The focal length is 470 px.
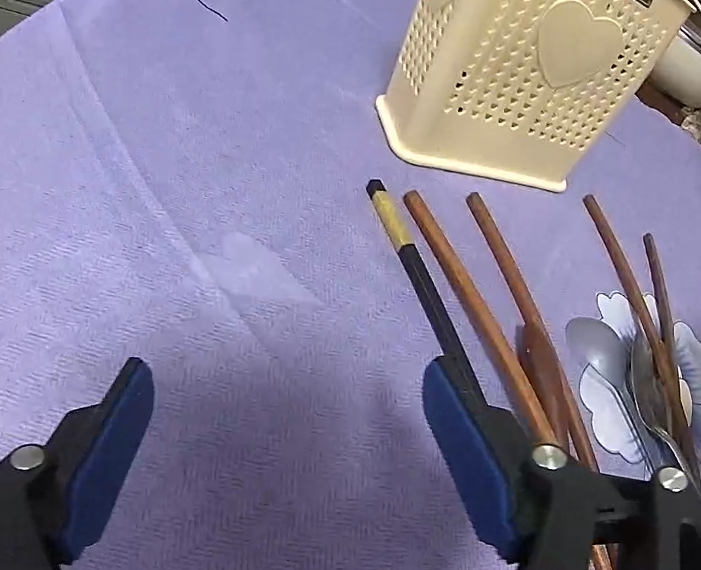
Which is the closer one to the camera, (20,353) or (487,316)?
(20,353)

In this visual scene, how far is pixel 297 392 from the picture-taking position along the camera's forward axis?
15.3 centimetres

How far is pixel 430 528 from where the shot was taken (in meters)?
0.14

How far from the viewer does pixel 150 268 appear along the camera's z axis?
0.16 metres

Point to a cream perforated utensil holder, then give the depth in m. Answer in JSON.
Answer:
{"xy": [522, 52], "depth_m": 0.195}

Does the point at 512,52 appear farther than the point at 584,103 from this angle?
No

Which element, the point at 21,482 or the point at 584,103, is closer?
the point at 21,482

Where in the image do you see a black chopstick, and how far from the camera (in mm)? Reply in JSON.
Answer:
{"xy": [419, 267], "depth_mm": 198}

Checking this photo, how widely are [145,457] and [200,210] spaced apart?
0.10m

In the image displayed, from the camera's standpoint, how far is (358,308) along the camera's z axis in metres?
0.18

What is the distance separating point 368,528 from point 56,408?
104 millimetres

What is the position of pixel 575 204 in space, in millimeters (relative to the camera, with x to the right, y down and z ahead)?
(152, -50, 285)

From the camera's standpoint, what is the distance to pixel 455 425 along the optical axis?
9.7 centimetres

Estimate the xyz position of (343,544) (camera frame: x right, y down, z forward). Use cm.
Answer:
(0.0, 8.0, 12.8)

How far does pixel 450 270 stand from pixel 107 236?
144 mm

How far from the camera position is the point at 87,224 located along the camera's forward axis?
159mm

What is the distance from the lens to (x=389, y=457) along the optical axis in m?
0.15

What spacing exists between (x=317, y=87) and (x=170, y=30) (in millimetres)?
106

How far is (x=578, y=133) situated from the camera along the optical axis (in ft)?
0.82
